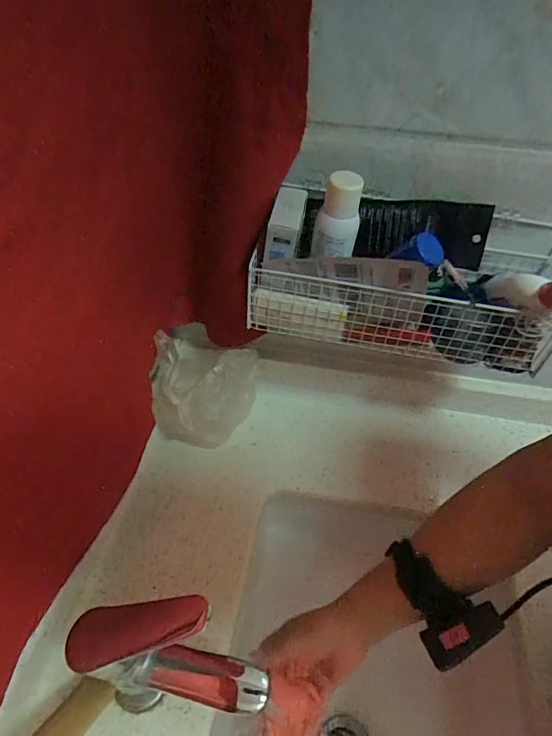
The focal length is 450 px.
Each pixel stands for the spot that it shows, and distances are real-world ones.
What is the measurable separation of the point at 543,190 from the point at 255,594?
576 millimetres

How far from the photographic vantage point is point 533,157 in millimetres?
430

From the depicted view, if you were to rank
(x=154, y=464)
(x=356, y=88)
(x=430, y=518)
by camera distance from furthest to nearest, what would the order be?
(x=154, y=464) > (x=430, y=518) > (x=356, y=88)

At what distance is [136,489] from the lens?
1.845 feet

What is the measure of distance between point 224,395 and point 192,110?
1.033ft

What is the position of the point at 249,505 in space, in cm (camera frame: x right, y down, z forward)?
(-3.3, 17.0, 56.0)

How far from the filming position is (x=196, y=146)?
40.4 centimetres

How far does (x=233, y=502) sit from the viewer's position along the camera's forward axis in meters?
0.561

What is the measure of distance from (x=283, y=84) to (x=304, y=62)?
20mm

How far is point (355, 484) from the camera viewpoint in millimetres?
586

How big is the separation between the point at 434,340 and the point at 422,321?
0.091ft

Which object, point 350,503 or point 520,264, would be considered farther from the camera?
point 350,503

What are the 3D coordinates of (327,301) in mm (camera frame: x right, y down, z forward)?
(53, -68, 463)

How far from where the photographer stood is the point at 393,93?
15.70 inches

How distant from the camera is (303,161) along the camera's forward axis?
1.510ft

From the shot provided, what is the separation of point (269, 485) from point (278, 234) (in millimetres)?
315

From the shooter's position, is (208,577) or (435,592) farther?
(208,577)

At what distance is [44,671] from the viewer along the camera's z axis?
42.8 centimetres

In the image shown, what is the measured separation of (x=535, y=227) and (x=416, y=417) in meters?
0.298

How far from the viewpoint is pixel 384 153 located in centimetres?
45.8

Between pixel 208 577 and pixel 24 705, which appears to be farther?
pixel 208 577

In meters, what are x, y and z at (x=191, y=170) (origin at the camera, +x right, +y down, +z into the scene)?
(-0.080, -0.189, 0.431)

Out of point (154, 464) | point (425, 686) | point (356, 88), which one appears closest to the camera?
point (356, 88)
